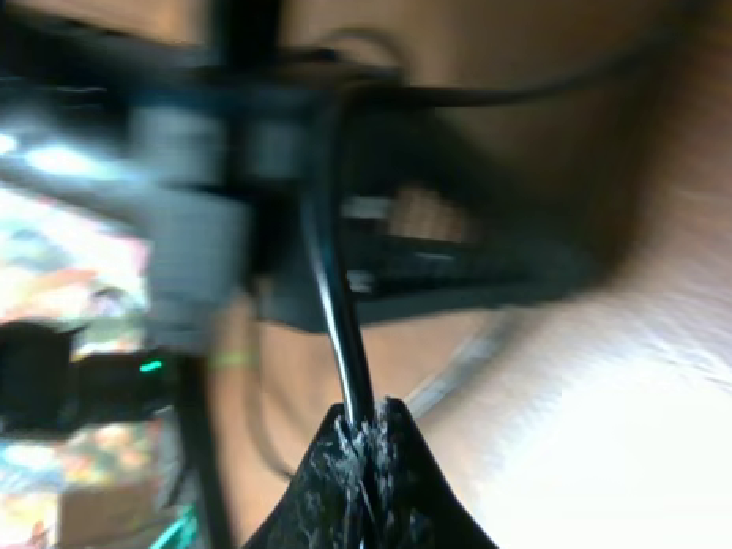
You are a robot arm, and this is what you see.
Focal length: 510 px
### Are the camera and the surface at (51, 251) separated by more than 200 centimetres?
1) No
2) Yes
1) No

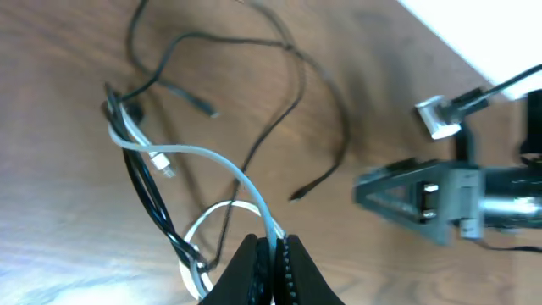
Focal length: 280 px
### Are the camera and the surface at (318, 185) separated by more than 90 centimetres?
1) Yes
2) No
2) No

